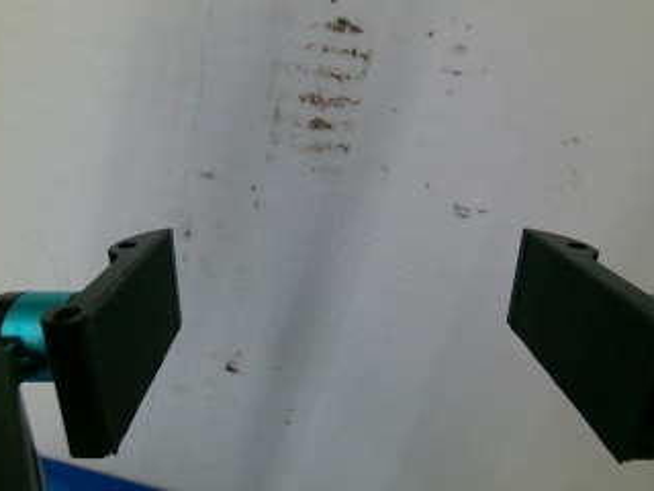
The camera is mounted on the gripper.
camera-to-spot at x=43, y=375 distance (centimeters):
7.3
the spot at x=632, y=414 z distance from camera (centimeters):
7.4
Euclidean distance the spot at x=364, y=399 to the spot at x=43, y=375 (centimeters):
18.9
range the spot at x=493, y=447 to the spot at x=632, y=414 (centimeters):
19.1
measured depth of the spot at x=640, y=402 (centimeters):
7.3
